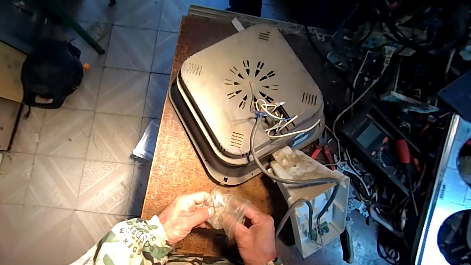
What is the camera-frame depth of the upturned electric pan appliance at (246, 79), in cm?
44.4
